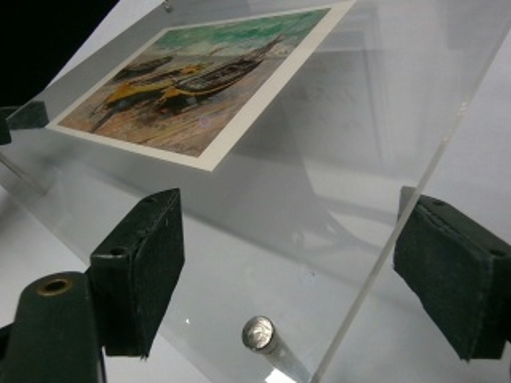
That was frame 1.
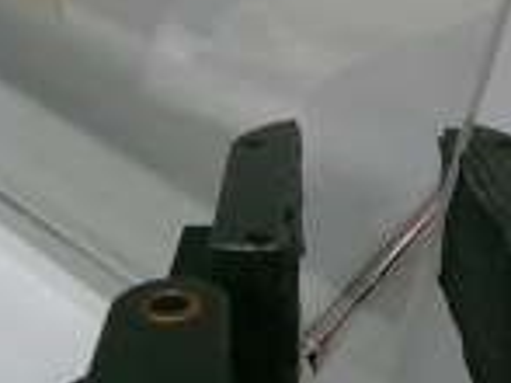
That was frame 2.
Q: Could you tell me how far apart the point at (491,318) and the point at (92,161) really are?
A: 130 mm or so.
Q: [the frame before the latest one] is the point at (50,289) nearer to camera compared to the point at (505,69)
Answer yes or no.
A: yes
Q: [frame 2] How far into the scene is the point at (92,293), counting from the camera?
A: Its depth is about 169 mm.
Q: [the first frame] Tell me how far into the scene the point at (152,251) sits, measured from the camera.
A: About 78 mm.
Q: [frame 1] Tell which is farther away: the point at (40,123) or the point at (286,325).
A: The point at (40,123).
